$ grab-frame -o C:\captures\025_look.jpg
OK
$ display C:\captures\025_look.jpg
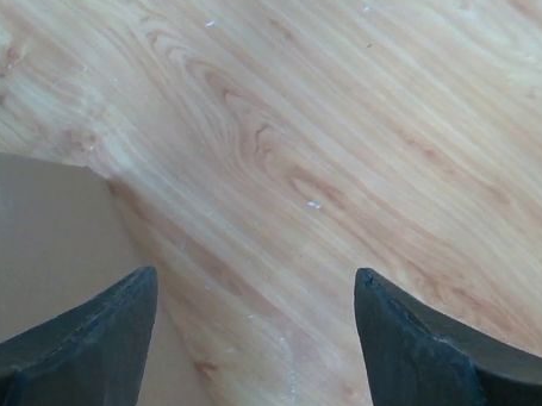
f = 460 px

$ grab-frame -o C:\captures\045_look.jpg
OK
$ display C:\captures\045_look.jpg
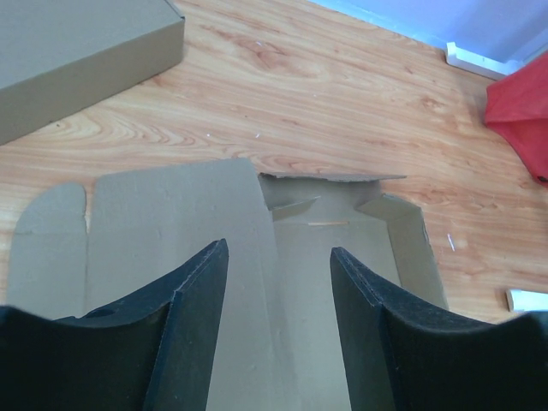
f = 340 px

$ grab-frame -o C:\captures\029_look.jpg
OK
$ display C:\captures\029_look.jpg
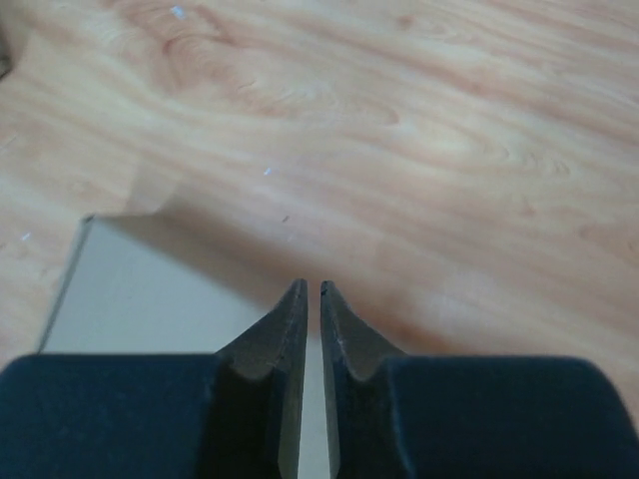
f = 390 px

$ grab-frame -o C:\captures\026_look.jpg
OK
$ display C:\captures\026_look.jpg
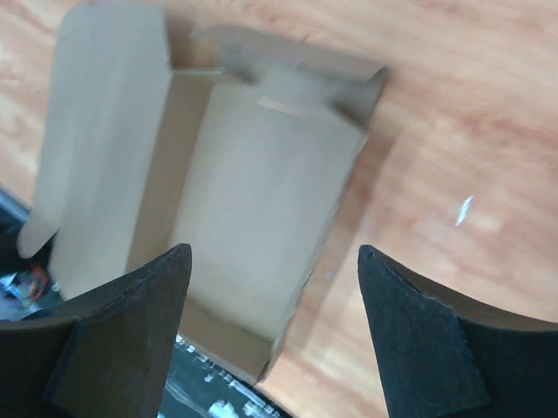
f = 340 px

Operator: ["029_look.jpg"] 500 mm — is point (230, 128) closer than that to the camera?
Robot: Yes.
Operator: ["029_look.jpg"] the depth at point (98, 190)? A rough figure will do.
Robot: Depth: 258 mm.
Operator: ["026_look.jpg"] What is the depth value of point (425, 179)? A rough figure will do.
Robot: 318 mm from the camera.
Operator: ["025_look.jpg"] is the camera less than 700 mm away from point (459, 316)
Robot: Yes.
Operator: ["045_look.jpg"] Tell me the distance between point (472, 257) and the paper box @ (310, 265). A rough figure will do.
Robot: Estimated: 271 mm.
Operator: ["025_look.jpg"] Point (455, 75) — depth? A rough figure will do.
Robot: Somewhere near 375 mm.
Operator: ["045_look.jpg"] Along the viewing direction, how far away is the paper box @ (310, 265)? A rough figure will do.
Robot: Close to 399 mm.
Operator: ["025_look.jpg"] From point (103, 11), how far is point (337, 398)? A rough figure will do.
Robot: I'd say 353 mm.
